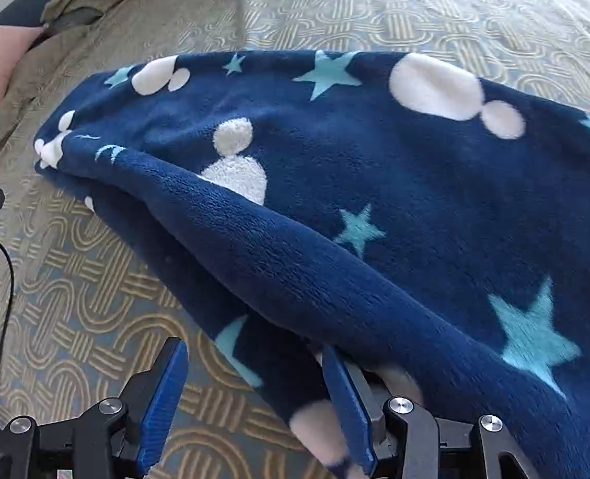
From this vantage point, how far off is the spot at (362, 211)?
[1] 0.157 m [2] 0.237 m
1
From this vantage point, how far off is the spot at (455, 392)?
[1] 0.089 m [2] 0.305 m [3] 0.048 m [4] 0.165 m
1
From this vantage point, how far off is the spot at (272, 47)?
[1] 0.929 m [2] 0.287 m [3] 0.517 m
2
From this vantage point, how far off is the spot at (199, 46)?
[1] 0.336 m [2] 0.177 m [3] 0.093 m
1
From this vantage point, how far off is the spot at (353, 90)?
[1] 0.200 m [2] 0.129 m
1
